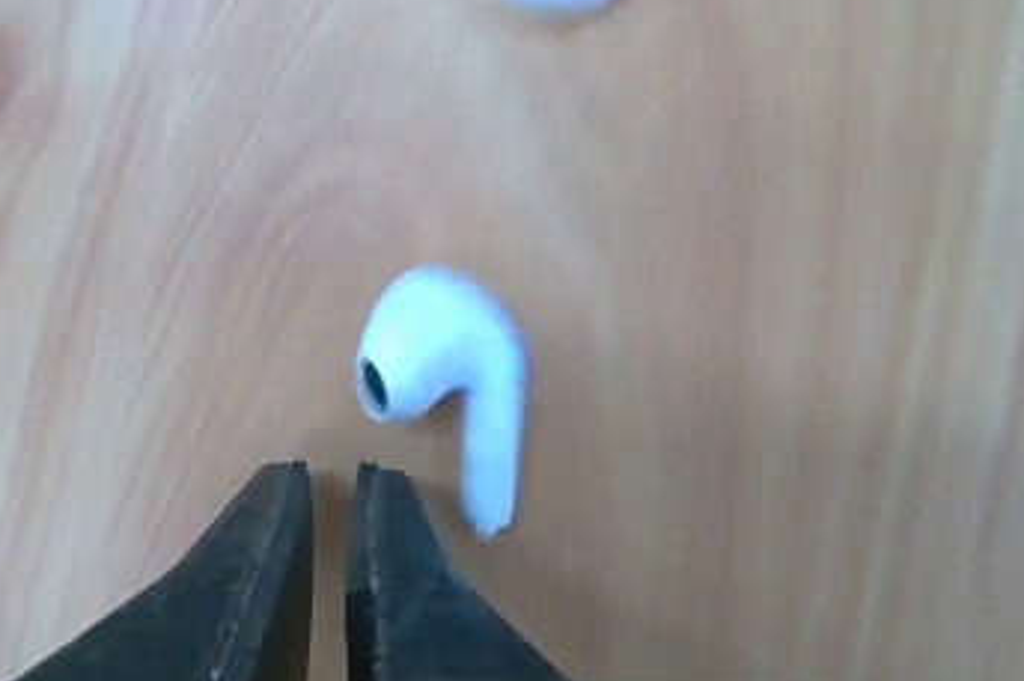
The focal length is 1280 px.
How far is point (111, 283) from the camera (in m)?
0.155
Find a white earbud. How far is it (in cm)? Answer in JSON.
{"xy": [439, 334], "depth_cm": 14.8}
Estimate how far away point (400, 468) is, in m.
0.154
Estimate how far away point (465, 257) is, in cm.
15.2
